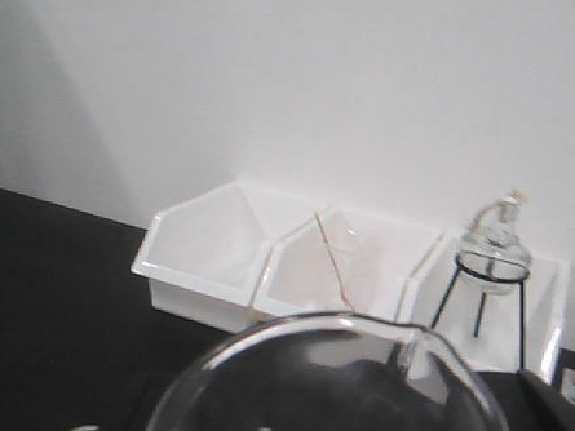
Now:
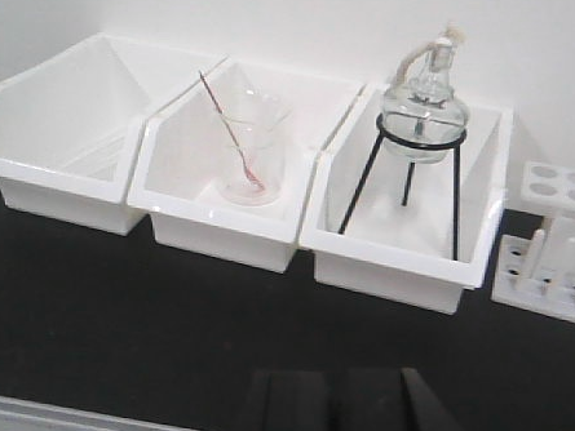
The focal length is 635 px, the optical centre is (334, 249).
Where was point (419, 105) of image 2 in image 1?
[491, 246]
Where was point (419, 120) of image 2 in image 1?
[490, 259]
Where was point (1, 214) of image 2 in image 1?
[146, 312]
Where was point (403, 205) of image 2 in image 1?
[475, 337]
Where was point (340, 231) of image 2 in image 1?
hidden
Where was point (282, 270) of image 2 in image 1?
hidden
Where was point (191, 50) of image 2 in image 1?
[306, 198]
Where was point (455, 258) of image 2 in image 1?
hidden
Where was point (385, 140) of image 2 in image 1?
[462, 272]
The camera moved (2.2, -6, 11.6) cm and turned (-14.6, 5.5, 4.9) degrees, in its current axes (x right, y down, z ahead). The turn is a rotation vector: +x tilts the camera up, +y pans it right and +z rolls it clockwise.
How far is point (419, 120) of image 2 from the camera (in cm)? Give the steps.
Match in image 1: (490, 259)
Lens distortion: small
Corrected for the turn = (490, 259) rotated by (14.6, -5.5, -4.9) degrees = (424, 85)
Shift in y = 85 - 120 = -35 px
Pixels from centre = 85 - 249 = -164 px
Depth = (focal length * move down - pixels from centre * move ahead) / shift = (635 * (-6) - (-164) * 11.6) / (-35) = (-3810 - (-1902.4)) / (-35) = -1907.6 / (-35) = 54.5 cm
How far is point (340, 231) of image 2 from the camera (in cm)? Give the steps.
Match in image 1: hidden, so can't triangulate
Depth by eye ~ 59.0 cm
